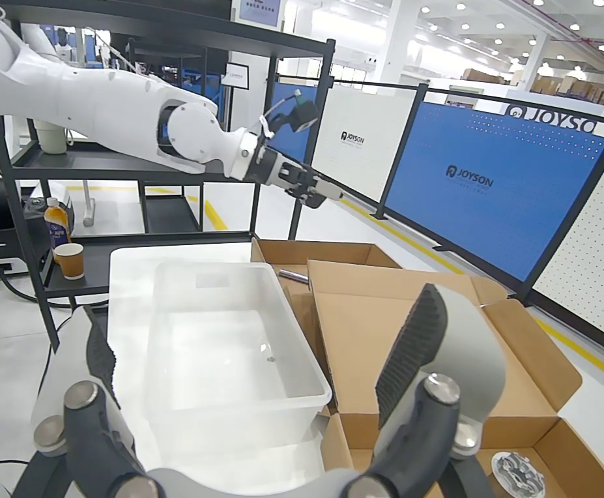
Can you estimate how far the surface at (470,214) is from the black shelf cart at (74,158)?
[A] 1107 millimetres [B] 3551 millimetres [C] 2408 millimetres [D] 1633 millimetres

C

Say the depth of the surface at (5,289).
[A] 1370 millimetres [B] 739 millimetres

A

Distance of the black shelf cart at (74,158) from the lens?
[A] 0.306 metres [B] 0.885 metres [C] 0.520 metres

B

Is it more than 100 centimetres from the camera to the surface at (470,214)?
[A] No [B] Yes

B

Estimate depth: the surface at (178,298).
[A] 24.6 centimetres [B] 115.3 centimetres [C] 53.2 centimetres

C

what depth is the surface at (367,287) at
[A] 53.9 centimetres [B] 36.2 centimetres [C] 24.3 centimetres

A

